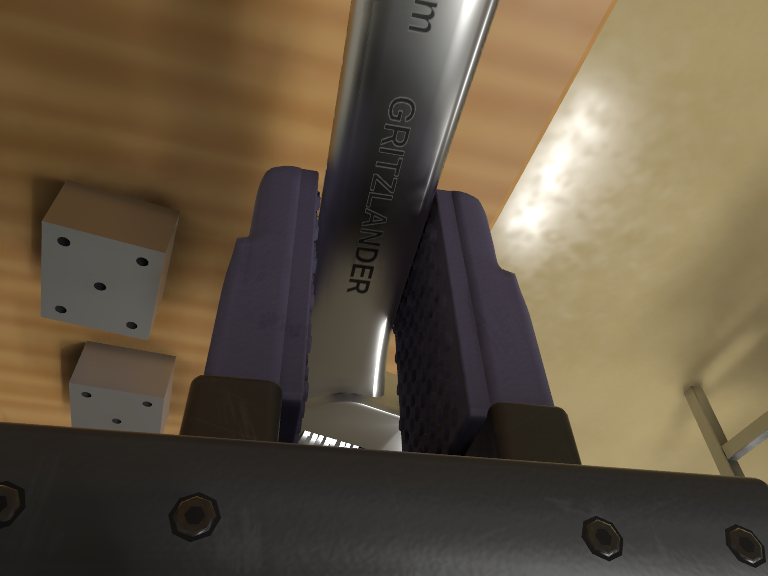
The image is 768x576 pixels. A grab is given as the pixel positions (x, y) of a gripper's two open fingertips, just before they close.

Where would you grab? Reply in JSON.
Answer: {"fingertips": [[25, 231], [197, 274]]}

